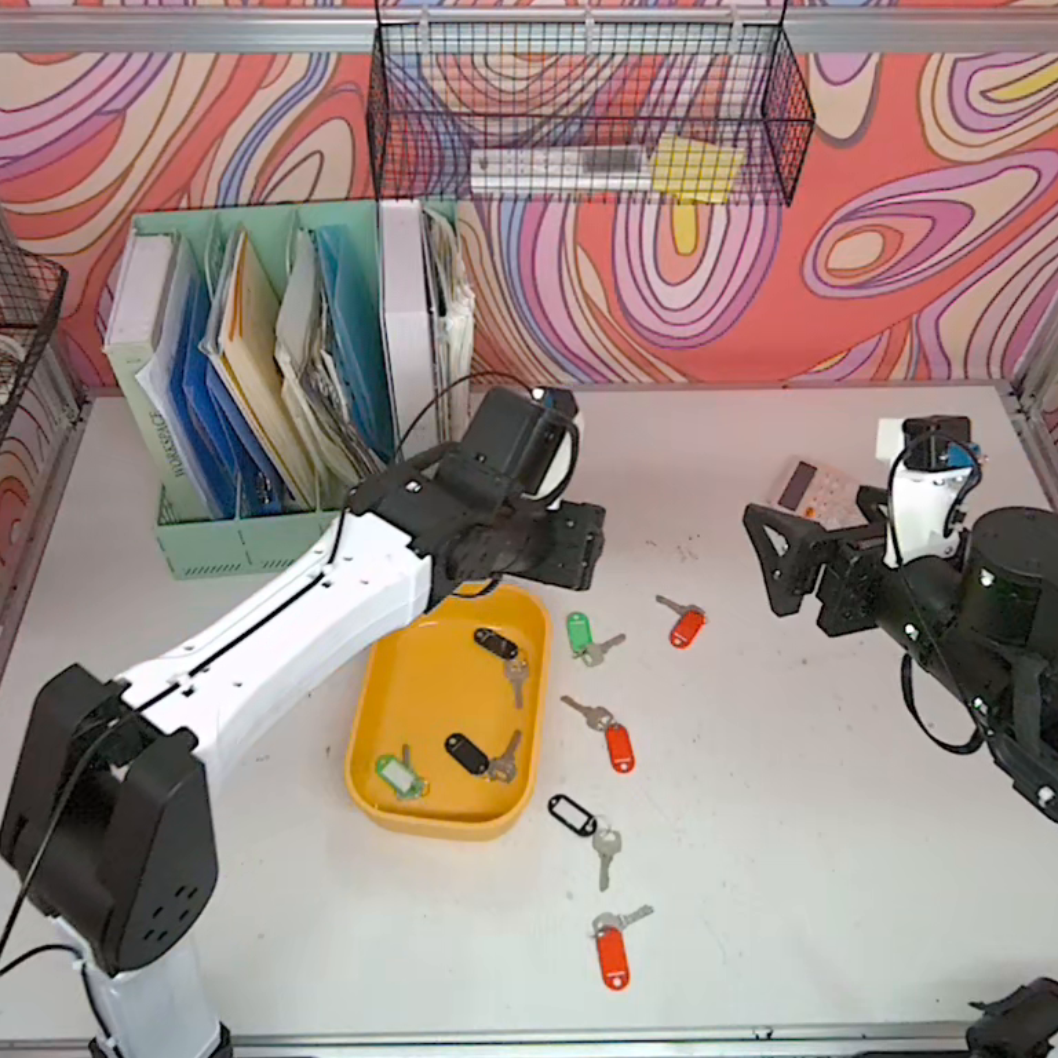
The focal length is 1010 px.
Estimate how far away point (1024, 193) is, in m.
1.07
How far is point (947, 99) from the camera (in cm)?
99.4
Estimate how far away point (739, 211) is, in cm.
109.7
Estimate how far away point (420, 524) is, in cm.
59.4
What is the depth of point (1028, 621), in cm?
51.8
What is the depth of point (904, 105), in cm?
100.0
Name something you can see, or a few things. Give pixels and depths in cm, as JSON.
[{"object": "key with black white tag", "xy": [561, 806], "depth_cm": 90.2}, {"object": "yellow sticky note pad", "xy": [683, 166], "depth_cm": 93.1}]
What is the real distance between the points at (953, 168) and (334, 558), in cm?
83.2
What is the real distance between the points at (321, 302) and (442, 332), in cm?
14.7
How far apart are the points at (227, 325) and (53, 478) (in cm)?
42.7
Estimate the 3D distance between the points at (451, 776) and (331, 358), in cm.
40.1
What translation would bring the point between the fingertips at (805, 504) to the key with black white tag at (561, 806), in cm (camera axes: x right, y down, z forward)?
-16.3, 27.3, 18.3
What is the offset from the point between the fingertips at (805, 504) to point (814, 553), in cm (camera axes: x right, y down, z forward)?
-2.2, 2.8, -9.4
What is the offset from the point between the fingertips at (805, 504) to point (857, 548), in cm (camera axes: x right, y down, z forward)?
0.1, 2.5, -10.4
